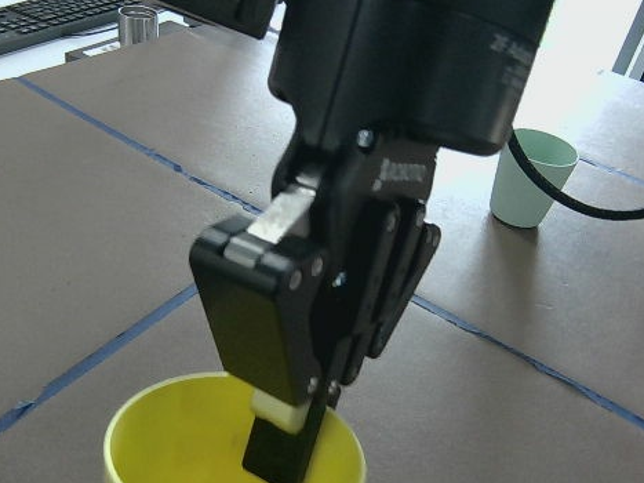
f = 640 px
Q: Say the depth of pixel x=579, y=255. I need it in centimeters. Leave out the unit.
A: 64.2
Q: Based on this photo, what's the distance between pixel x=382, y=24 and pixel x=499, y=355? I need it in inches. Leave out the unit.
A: 15.3
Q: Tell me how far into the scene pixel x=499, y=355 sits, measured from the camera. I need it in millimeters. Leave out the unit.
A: 512
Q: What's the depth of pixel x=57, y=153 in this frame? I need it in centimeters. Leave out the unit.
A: 64.2
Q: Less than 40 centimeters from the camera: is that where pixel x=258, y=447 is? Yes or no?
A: Yes
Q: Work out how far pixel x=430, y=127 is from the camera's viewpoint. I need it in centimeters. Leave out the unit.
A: 18.5
